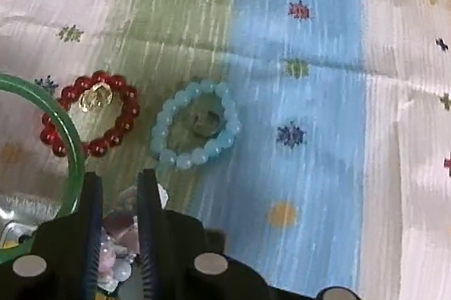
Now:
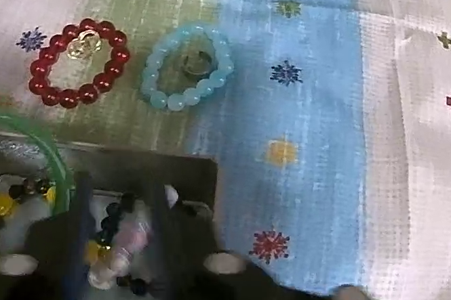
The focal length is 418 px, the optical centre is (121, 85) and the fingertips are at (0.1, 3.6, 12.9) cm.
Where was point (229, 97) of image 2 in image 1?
[235, 158]
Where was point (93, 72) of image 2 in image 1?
[103, 126]
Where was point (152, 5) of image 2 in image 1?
[164, 60]
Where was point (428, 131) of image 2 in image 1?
[424, 193]
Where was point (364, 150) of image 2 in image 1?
[361, 212]
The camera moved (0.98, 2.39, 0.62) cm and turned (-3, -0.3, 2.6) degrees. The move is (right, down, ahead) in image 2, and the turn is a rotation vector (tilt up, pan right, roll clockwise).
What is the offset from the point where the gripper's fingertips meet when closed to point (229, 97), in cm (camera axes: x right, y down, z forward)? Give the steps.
In image 1: (235, 158)
Lens distortion: too large to triangulate
Depth ≈ 27.0 cm
Right of the camera = (x − centre x) × depth ÷ focal length = (229 − 121) × 27.0 ÷ 418 = 7.0 cm
Down from the camera = (y − centre y) × depth ÷ focal length = (97 − 85) × 27.0 ÷ 418 = 0.8 cm
Offset = (right, down, depth) − fingertips = (7.0, 0.8, 27.0) − (0.1, 3.6, 12.9) = (6.9, -2.8, 14.1) cm
Would the fingertips close on that exact spot? no
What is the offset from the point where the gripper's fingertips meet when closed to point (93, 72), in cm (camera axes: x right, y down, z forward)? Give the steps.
In image 1: (103, 126)
Lens distortion: small
With the camera's turn undone = (103, 126) rotated by (3, 0.3, -2.6) degrees = (107, 105)
Disparity in y = 105 − 72 = 33 px
Pixels from centre = 105 − 85 = 20 px
Depth = (focal length × move down − pixels from centre × move ahead) ÷ disparity = (418 × 2.39 − 20 × 0.62) ÷ 33 = (999.02 − 12.4) ÷ 33 = 986.62 ÷ 33 = 29.9 cm
Right of the camera = (x − centre x) × depth ÷ focal length = (93 − 121) × 29.9 ÷ 418 = -2.0 cm
Down from the camera = (y − centre y) × depth ÷ focal length = (72 − 85) × 29.9 ÷ 418 = -0.9 cm
Offset = (right, down, depth) − fingertips = (-2.0, -0.9, 29.9) − (0.1, 3.6, 12.9) = (-2.1, -4.5, 17.0) cm
Would the fingertips close on that exact spot? no
